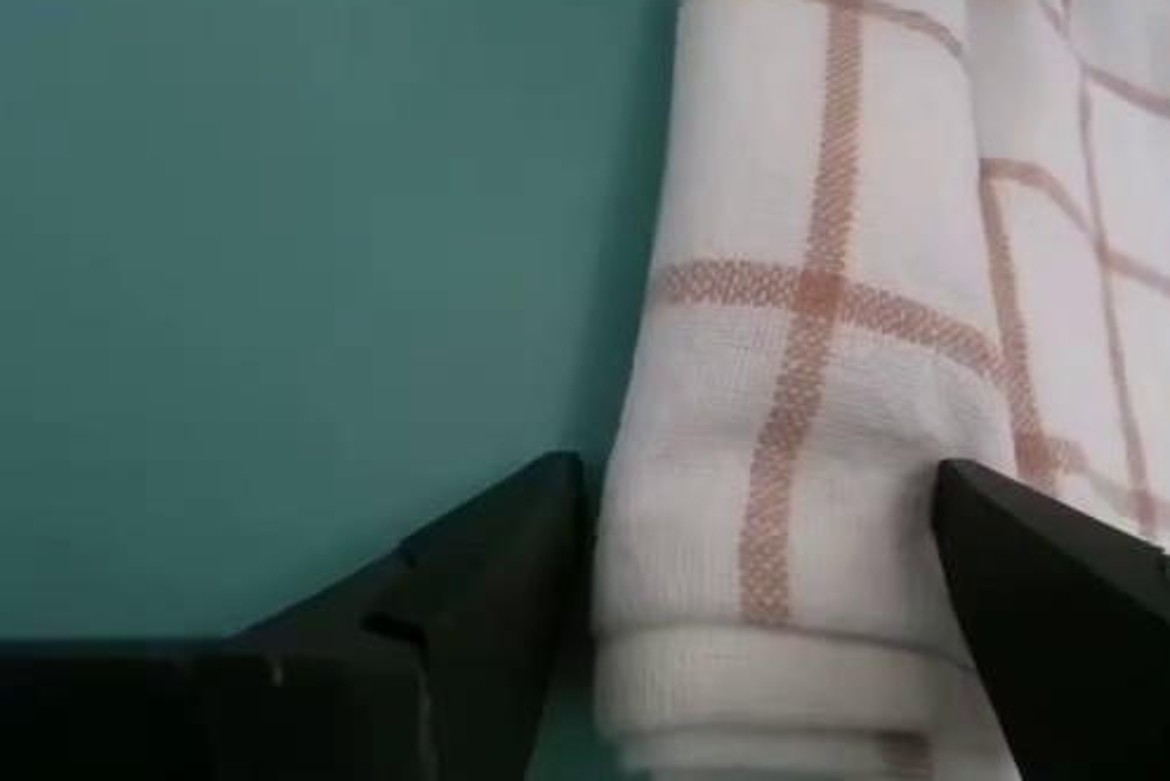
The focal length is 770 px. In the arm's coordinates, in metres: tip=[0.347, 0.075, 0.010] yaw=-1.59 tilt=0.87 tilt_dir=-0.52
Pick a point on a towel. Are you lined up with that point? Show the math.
Towel: pixel (911, 357)
Where the gripper would land if it went straight down: (754, 490)
Gap right in the image: about 0.015 m
Gap up in the image: about 0.017 m
Image right, in the arm's axes = (cos(yaw), sin(yaw)) = (cos(-1.59), sin(-1.59)) = (-0.019, -1.000)
Image up, in the arm's axes = (-sin(yaw), cos(yaw)) = (1.000, -0.019)
Move = gap right * image right + gap up * image up = 0.015 * (-0.019, -1.000) + 0.017 * (1.000, -0.019) = (0.017, -0.015) m
New position = tip + move = (0.347, 0.075) + (0.017, -0.015) = (0.364, 0.060) m
Length of the move = sqrt(0.017^2 + (-0.015)^2) = 0.023 m
Lined up (within 0.02 m)? 0.023 >= 0.02, so no
